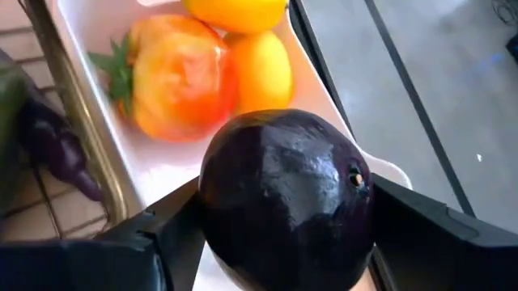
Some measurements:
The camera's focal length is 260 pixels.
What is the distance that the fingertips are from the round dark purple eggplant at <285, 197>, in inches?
1.5
